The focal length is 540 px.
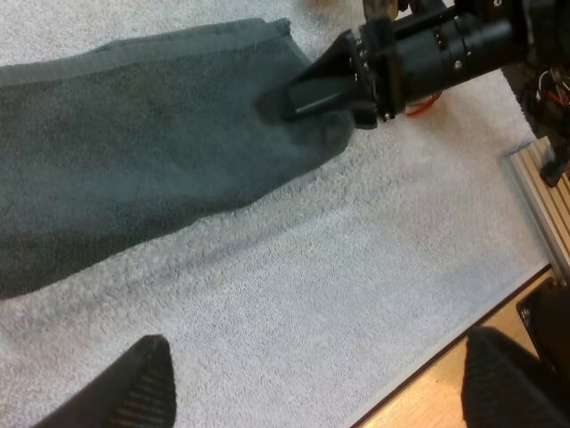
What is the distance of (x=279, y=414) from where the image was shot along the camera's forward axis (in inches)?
14.66

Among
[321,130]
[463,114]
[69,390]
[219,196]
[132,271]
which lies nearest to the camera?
[69,390]

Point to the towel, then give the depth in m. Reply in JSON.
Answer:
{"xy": [134, 152], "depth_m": 0.362}

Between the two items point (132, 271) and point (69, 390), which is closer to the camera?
point (69, 390)

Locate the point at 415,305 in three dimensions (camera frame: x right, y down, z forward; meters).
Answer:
(0.102, 0.070, 0.469)

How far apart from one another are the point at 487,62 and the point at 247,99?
17.4 centimetres

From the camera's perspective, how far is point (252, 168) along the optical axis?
403 mm

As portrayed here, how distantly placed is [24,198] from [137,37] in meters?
0.148

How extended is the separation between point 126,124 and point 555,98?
107.6 centimetres

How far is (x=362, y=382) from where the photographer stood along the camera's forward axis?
41.7 cm

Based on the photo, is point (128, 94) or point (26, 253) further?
point (128, 94)

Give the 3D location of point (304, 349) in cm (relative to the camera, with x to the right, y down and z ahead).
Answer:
(0.5, 9.2, 39.7)

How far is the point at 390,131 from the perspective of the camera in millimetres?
512

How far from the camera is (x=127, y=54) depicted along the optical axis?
381mm

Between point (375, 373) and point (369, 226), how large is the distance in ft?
0.398

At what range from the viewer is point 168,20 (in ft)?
1.351

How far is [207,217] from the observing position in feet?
1.256

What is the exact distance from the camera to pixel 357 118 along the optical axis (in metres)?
0.411
